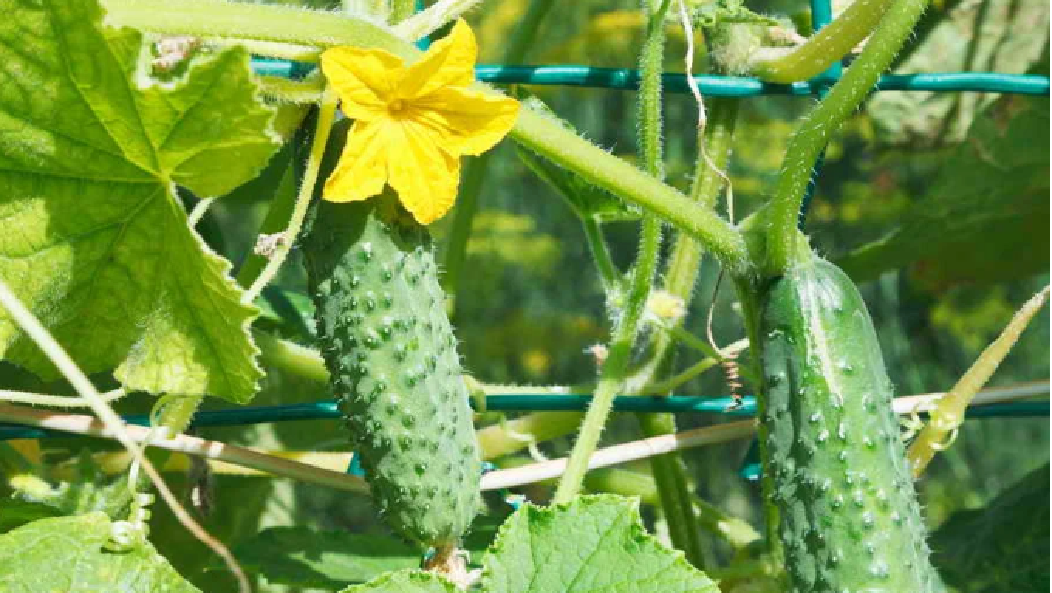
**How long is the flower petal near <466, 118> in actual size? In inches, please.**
Estimated 0.8 inches.

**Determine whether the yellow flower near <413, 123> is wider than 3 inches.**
no

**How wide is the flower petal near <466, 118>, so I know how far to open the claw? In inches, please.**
Somewhere near 0.5 inches.

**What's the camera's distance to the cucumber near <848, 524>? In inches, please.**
I'd say 17.6 inches.

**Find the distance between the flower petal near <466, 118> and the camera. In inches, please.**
The flower petal near <466, 118> sits about 17.3 inches away.

